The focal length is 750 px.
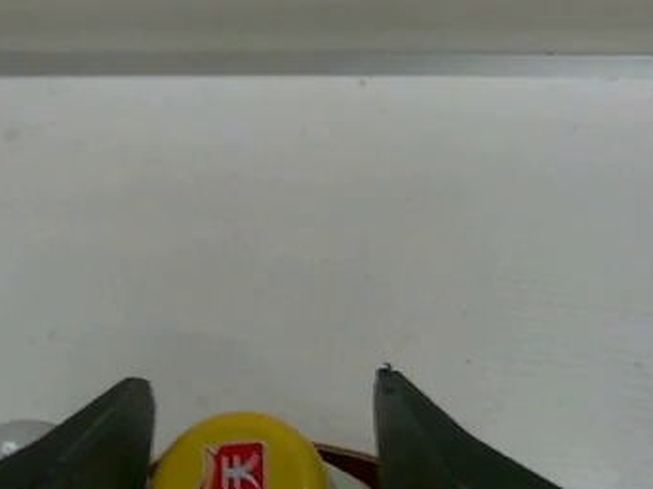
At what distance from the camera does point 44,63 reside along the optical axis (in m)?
0.486

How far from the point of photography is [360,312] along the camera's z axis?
0.356 meters

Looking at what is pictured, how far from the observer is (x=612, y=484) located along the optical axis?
30.0cm

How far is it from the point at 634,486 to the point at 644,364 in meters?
0.053

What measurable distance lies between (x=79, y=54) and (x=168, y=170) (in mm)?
129

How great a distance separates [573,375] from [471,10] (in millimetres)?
217

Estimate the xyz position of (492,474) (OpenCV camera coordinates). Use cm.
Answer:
(2.0, 2.8, 9.0)

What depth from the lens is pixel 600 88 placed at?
1.325 feet

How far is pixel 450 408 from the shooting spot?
32.6 cm

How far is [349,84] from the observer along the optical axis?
0.430 metres

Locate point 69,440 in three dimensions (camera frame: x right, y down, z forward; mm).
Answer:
(-36, 28, 103)

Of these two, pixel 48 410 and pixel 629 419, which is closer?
pixel 629 419

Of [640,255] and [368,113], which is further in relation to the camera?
[368,113]

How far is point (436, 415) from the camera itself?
11.3 cm

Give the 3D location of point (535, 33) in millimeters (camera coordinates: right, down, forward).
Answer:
(118, -119, 437)

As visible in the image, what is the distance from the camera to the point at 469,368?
1.096 feet

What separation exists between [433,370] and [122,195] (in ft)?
0.647

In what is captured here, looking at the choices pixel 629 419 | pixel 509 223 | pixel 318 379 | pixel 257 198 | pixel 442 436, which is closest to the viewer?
pixel 442 436

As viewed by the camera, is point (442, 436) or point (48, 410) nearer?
point (442, 436)

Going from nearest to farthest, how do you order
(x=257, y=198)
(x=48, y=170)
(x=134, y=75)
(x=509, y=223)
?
1. (x=509, y=223)
2. (x=257, y=198)
3. (x=48, y=170)
4. (x=134, y=75)

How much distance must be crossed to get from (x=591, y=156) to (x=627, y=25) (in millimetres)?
94

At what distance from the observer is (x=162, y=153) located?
425mm

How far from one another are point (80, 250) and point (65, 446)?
315mm
